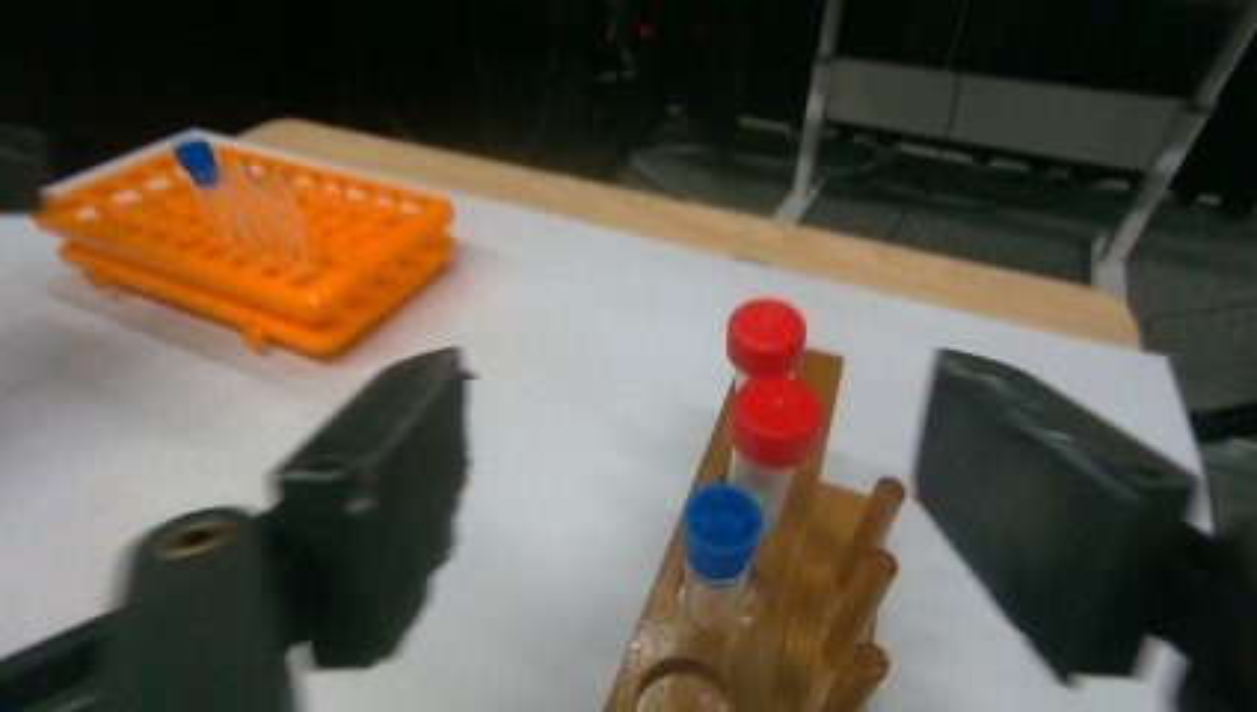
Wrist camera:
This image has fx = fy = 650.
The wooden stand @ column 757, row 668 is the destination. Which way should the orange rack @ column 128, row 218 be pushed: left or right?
right
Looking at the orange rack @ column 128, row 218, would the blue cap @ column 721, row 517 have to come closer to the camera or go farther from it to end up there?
farther
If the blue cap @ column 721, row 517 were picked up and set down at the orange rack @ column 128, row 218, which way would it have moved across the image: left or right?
left
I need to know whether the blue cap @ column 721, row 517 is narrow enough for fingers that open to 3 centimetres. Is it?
Yes
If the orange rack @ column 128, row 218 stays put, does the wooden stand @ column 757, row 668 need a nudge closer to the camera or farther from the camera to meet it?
farther
